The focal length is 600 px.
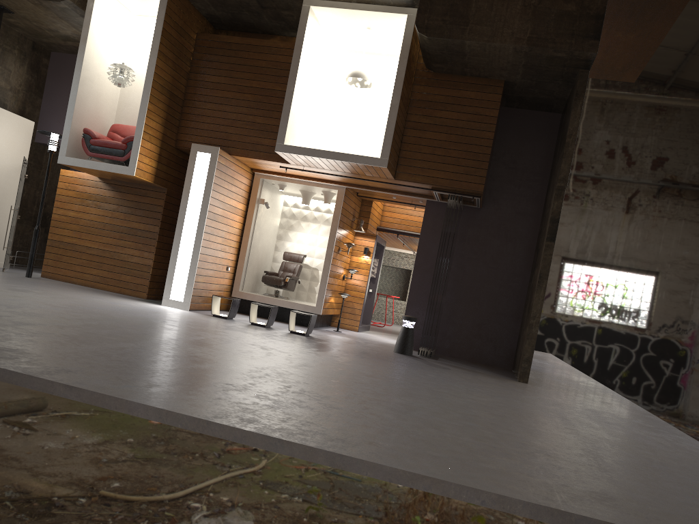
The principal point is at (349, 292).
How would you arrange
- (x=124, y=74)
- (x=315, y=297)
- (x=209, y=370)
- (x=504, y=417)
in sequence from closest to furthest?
(x=209, y=370) < (x=504, y=417) < (x=124, y=74) < (x=315, y=297)

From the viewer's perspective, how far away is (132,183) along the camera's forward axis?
39.6ft

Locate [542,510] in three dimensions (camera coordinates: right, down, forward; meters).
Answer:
(1.08, 1.22, 3.38)

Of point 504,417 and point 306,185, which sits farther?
point 306,185

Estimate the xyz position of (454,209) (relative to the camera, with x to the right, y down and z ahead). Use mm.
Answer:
(1909, -1505, 10944)

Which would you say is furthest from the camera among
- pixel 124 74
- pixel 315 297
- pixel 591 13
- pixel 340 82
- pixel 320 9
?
pixel 315 297

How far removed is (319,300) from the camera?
41.0ft

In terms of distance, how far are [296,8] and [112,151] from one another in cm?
424

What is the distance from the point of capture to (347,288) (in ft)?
46.4

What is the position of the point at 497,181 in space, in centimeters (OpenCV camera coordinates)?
(293, -219, 1194)

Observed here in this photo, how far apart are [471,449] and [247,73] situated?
9.45 m

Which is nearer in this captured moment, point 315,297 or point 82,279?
point 82,279

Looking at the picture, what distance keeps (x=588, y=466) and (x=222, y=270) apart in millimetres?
9071

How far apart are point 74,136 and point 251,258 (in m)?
4.16

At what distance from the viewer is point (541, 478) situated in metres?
3.96

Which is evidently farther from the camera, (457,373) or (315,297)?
(315,297)

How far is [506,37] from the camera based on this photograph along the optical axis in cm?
923

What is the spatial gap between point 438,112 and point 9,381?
28.4ft

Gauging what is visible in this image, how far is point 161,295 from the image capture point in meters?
12.5

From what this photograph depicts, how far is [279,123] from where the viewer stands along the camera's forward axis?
11463mm

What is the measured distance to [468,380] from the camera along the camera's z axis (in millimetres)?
8696

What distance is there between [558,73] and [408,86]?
2482mm

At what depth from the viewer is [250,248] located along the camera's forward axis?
514 inches
